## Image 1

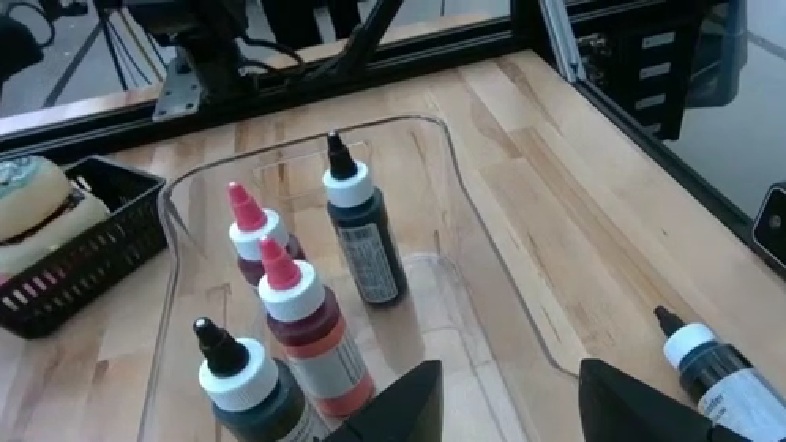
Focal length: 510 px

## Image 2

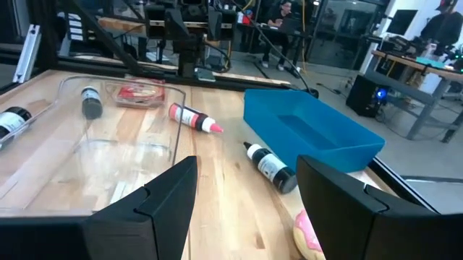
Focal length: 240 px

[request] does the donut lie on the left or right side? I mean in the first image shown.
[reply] left
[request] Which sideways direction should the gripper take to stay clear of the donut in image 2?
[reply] left
